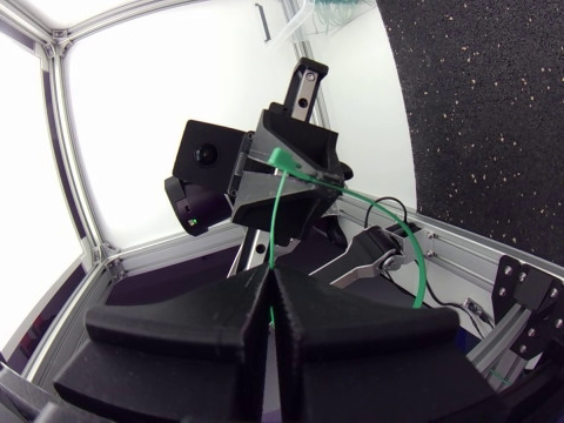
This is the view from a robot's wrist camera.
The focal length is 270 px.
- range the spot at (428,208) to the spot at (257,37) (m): 0.662
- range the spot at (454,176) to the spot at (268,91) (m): 0.565
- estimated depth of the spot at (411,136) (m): 0.447
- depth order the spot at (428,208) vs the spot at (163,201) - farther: spot at (163,201)
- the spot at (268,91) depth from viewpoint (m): 0.728
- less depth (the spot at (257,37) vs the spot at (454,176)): spot at (454,176)
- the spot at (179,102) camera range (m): 0.662
